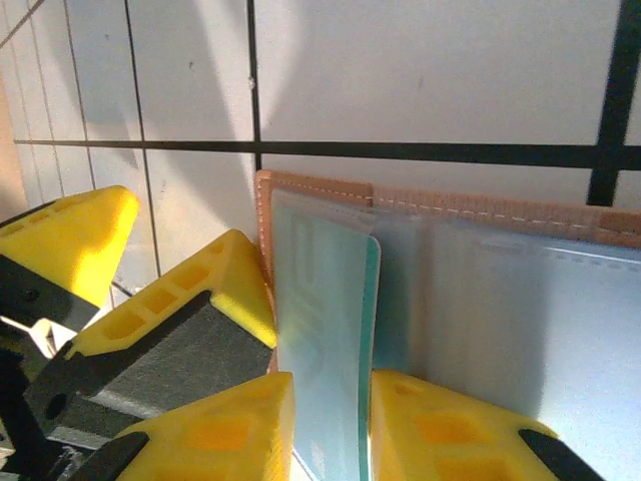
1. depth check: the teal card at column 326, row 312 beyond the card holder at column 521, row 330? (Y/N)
Y.
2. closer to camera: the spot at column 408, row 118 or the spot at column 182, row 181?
The spot at column 408, row 118.
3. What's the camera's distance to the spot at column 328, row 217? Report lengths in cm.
10.1 cm.
